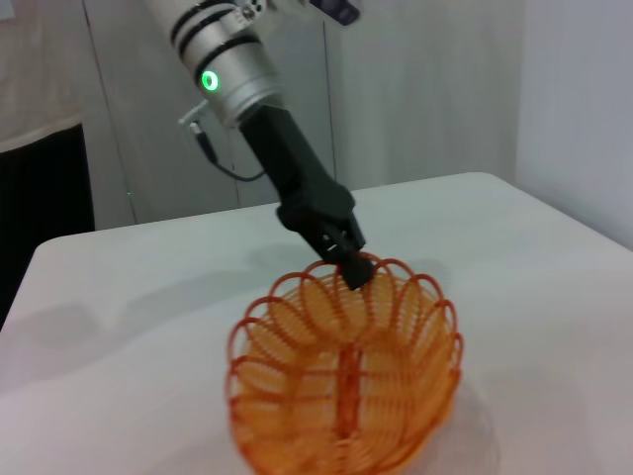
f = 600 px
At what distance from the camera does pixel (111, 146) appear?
About 1490 mm.
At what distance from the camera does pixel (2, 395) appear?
About 455 mm.
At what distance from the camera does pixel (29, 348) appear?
About 510 mm.
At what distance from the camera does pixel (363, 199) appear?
About 781 mm.
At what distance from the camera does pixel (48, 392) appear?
About 455 mm.
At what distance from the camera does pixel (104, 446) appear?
About 400 mm.
